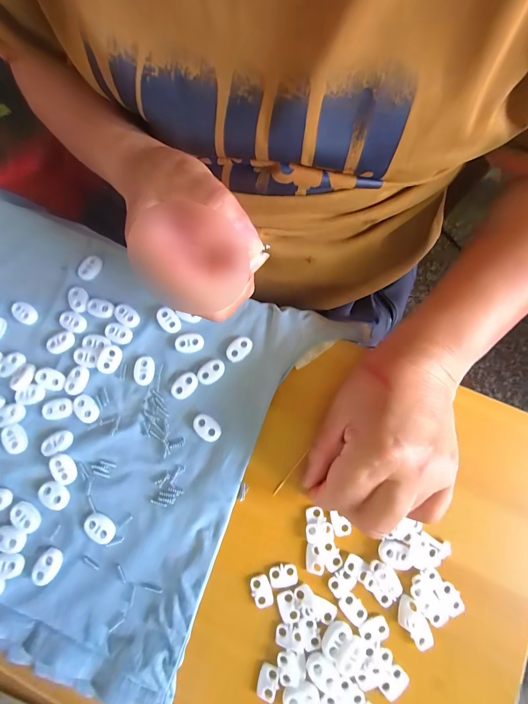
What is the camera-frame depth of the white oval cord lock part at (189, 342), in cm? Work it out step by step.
Edges: (174, 343), (204, 343)
True size parallel to the image plane ≈ 2.3 cm
Apparent size = 204 - 174 = 30 px
Focal length ≈ 290 px
Distance = focal length × true size / apparent size = 290 × 2.3 / 30 = 22.2 cm
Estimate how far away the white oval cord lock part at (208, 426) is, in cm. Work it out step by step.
Edges: (195, 417), (217, 439)
True size parallel to the image plane ≈ 2.3 cm
Apparent size = √((217 - 195)² + (439 - 417)²) = 31 px
Distance = focal length × true size / apparent size = 290 × 2.3 / 31 = 21.5 cm
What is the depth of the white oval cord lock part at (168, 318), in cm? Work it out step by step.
Edges: (160, 308), (176, 332)
True size parallel to the image plane ≈ 2.4 cm
Apparent size = √((176 - 160)² + (332 - 308)²) = 29 px
Distance = focal length × true size / apparent size = 290 × 2.4 / 29 = 24.0 cm
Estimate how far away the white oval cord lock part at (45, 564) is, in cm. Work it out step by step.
Edges: (59, 550), (34, 584)
True size parallel to the image plane ≈ 2.9 cm
Apparent size = √((59 - 34)² + (584 - 550)²) = 42 px
Distance = focal length × true size / apparent size = 290 × 2.9 / 42 = 20.0 cm
